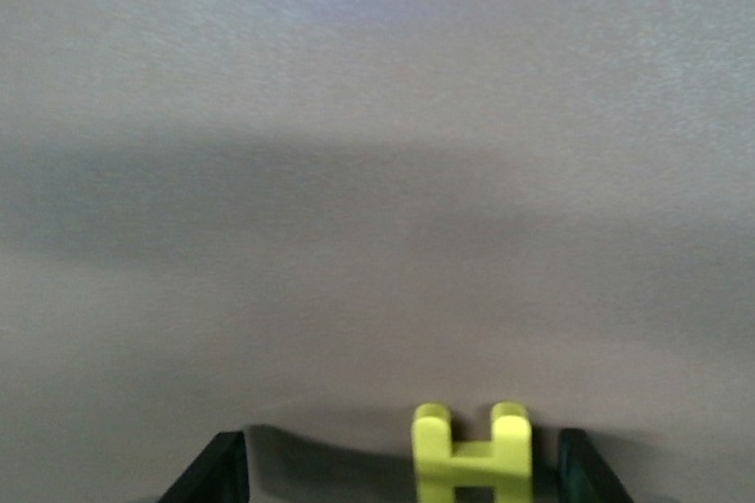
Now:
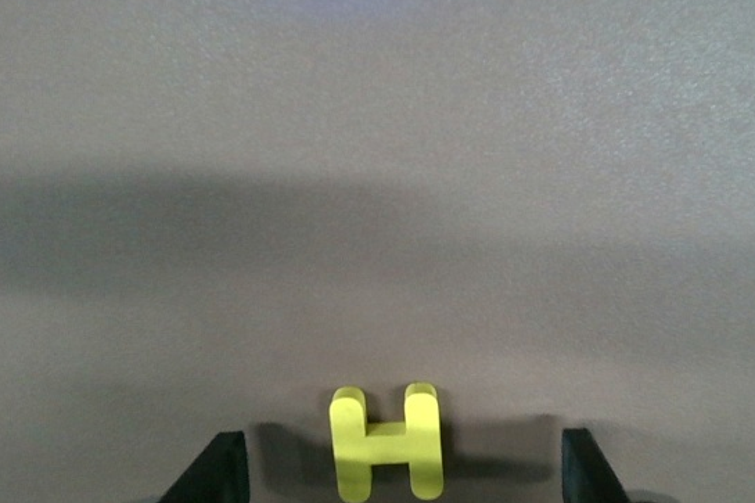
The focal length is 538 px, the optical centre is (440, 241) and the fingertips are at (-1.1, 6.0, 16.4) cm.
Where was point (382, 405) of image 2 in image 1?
[468, 423]
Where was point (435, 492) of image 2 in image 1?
out of view
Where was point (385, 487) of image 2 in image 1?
out of view
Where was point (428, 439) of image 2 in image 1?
[517, 463]
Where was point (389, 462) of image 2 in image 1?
[475, 484]
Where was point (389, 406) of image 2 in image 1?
[476, 425]
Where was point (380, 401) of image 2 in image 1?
[466, 419]
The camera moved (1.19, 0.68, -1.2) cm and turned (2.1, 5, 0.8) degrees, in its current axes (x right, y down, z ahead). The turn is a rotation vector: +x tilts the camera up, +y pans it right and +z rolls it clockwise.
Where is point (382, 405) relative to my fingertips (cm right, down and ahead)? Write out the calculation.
In image 1: (468, 423)
Lens distortion: small
Without the rotation = (468, 423) rotated by (-2.1, -5, -0.8) degrees = (424, 445)
Shift in x = 424 - 382 = 42 px
Pixels from centre = 424 - 440 = -16 px
Depth = (focal length × move right - pixels from centre × move ahead) / shift = (538 × 1.19 - (-16) × (-1.2)) / 42 = (640.22 - 19.2) / 42 = 621.02 / 42 = 14.8 cm
Right of the camera = (x - centre x) × depth / focal length = (382 - 440) × 14.8 / 538 = -1.6 cm
Down from the camera = (y - centre y) × depth / focal length = (405 - 241) × 14.8 / 538 = 4.5 cm
Offset = (right, down, depth) - fingertips = (-1.6, 4.5, 14.8) - (-1.1, 6.0, 16.4) = (-0.5, -1.5, -1.6) cm
Between the fingers? maybe
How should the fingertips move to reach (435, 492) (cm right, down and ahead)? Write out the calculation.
In image 1: out of view, so can't triangulate
Depth by eye ≈ 14.8 cm
Right of the camera = (x - centre x) × depth / focal length = (435 - 440) × 14.8 / 538 = -0.1 cm
Down from the camera = (y - centre y) × depth / focal length = (492 - 241) × 14.8 / 538 = 6.9 cm
Offset = (right, down, depth) - fingertips = (-0.1, 6.9, 14.8) - (-1.1, 6.0, 16.4) = (1.0, 0.9, -1.6) cm
Between the fingers? yes
